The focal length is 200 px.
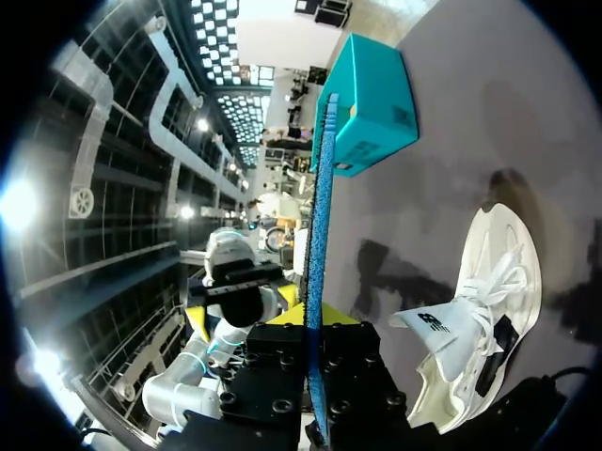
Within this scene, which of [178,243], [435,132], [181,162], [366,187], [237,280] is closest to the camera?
[237,280]

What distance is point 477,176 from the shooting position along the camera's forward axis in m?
0.199

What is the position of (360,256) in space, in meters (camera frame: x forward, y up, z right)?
(0.567, -0.076, 0.137)

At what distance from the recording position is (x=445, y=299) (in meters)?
0.247

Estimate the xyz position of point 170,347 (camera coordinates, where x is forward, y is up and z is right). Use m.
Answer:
(4.921, -4.294, -5.293)

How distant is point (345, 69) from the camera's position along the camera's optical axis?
0.439 m

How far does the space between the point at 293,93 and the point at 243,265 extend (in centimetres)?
690.8

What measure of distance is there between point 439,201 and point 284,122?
683.6cm

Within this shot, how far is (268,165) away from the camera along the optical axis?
6.473 metres

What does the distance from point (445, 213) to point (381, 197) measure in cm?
21.4

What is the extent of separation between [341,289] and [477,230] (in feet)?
1.885

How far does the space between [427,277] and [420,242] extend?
0.065m

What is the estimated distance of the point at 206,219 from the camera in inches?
281.94

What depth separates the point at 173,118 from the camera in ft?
14.582

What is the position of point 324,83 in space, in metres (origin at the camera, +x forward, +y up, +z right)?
(4.293, 4.034, 0.272)

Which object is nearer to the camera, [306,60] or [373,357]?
[373,357]

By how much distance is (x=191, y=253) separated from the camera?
20.494ft

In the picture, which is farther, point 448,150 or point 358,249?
point 358,249

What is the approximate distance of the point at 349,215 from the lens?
67.1 centimetres

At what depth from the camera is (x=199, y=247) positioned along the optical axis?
695.9 centimetres

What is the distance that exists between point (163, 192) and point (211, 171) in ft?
8.602

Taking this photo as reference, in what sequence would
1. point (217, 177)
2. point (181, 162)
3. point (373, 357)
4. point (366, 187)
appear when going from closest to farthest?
point (373, 357) → point (366, 187) → point (181, 162) → point (217, 177)

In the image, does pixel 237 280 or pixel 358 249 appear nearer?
pixel 237 280
